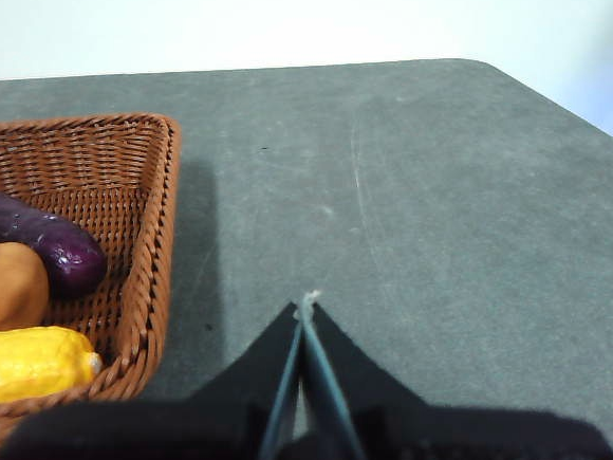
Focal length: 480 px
(1) Does pixel (404, 47) appear closer to the camera than pixel (190, 292) in this picture? (Y/N)
Solution: N
(2) What's the range from the camera to pixel (499, 178)?
Solution: Somewhere near 0.433 m.
(3) Give me the range from the camera to pixel (405, 49).
Solution: About 0.729 m from the camera.
(4) By how much does the camera's distance to pixel (159, 102) exceed its distance to pixel (81, 256)?
Solution: Around 0.321 m, I think.
(5) Between pixel (190, 292) and pixel (81, 256), what's the distance?
Solution: approx 0.069 m
